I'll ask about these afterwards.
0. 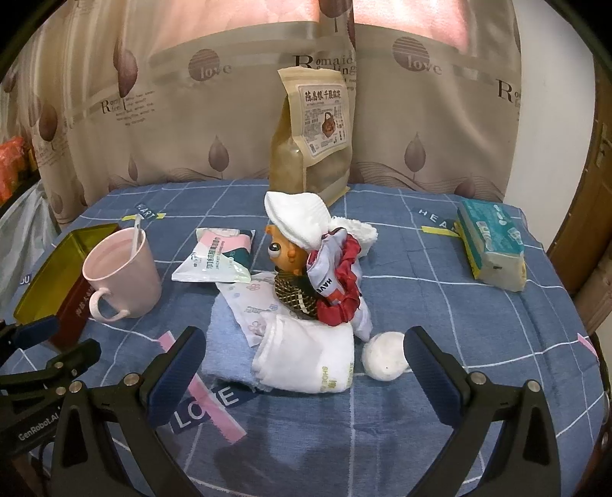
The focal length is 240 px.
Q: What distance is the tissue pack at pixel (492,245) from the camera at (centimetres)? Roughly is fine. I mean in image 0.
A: approx. 25 centimeters
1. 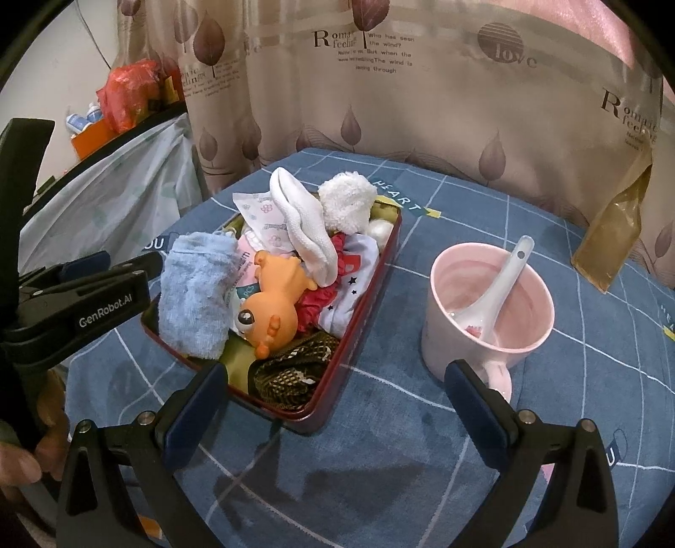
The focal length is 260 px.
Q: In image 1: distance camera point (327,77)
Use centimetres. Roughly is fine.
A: approx. 40 centimeters
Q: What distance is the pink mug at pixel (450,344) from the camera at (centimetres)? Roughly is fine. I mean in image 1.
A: approx. 14 centimeters
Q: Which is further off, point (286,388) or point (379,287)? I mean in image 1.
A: point (379,287)
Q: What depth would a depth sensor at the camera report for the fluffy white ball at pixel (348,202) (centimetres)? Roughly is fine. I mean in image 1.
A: approx. 24 centimeters
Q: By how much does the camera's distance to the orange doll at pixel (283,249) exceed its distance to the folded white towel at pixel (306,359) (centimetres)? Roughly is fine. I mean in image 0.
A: approx. 9 centimeters
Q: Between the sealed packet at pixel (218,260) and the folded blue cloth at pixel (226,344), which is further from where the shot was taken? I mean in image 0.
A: the sealed packet
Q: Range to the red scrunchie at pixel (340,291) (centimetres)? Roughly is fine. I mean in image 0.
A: approx. 20 centimeters
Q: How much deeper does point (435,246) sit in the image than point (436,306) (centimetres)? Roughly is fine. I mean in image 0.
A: approx. 9 centimeters
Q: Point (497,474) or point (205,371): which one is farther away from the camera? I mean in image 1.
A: point (497,474)
